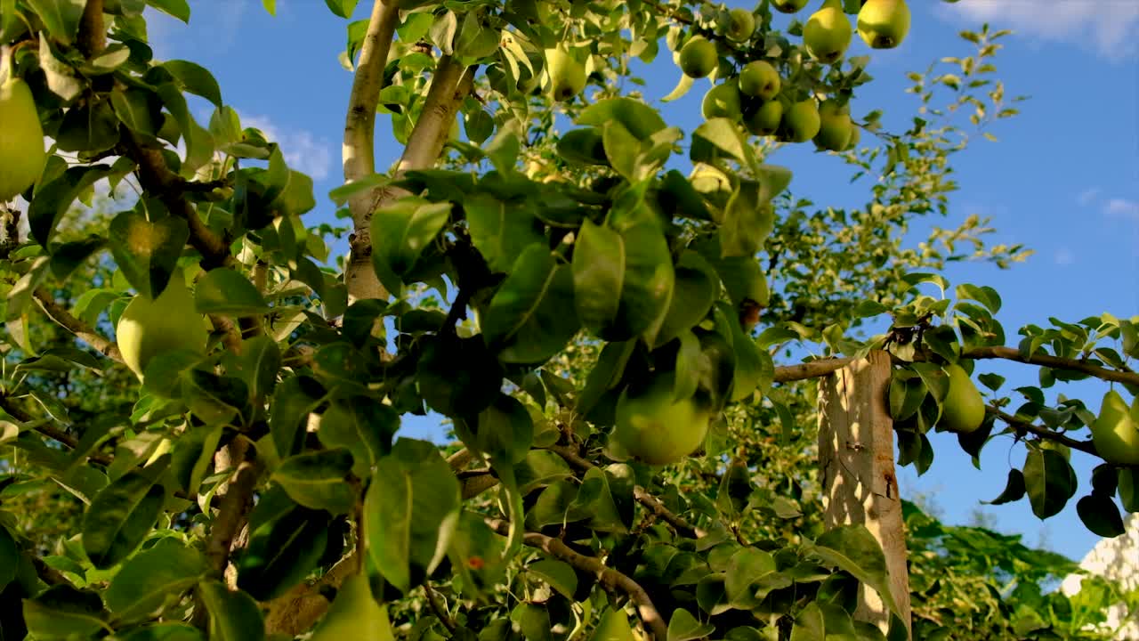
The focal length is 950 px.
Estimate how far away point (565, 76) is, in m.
1.796
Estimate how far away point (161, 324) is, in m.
0.950
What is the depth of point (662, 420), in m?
0.772
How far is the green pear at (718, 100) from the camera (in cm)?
159.8
